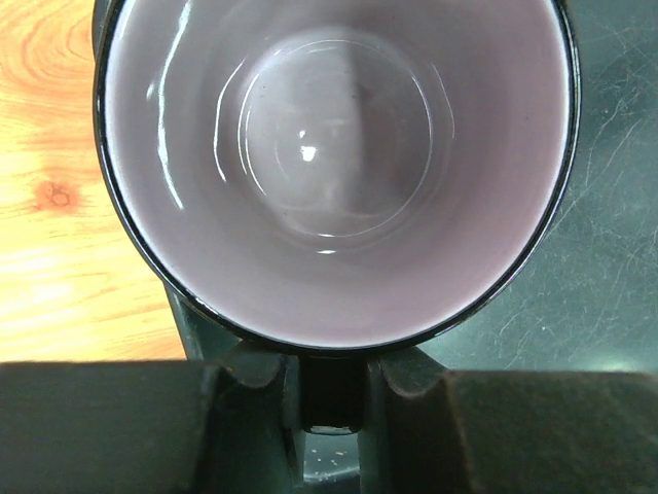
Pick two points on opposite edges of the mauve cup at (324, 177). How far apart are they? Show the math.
Real size ≈ 9.8 cm
Edges: (105, 177), (567, 177)
Apparent size = 567 − 105 = 462 px
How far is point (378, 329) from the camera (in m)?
0.089
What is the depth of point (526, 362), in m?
0.189
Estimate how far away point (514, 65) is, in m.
0.090
